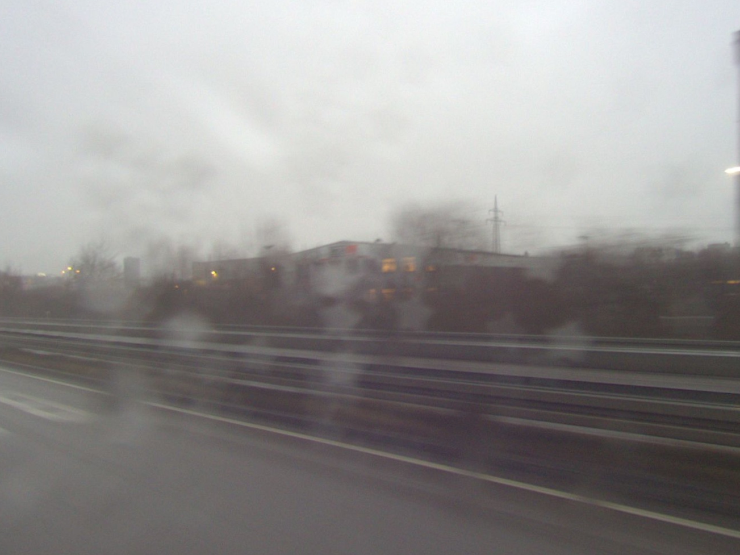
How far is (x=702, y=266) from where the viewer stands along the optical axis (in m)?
21.0

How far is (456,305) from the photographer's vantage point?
2628cm

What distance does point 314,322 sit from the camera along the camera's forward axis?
29.0 meters

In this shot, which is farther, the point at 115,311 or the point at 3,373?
the point at 115,311

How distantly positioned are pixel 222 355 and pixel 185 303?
3436 cm

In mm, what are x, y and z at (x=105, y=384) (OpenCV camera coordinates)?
(-5525, 2171, 11818)

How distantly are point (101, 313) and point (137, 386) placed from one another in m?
44.1

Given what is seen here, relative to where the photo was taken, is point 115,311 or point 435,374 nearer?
point 435,374

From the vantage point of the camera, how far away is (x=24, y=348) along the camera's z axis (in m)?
16.7

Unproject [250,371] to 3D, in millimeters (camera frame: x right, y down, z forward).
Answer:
(-1900, 1463, 8996)

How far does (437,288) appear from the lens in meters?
28.3

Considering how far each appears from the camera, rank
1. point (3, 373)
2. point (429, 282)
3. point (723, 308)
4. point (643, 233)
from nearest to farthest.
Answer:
1. point (3, 373)
2. point (723, 308)
3. point (643, 233)
4. point (429, 282)

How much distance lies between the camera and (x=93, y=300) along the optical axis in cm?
5268

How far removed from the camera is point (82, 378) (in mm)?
12839

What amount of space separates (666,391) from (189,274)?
36638mm

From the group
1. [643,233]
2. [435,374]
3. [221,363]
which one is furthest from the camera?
[643,233]

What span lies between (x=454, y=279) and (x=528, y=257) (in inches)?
130

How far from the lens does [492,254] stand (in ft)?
81.5

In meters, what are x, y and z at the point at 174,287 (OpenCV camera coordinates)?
(-15.32, 0.77, 44.61)

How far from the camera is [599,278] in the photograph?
19.6 meters

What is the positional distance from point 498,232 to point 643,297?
7.28m

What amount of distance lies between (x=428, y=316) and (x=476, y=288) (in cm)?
401

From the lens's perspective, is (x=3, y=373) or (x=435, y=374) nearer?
(x=435, y=374)
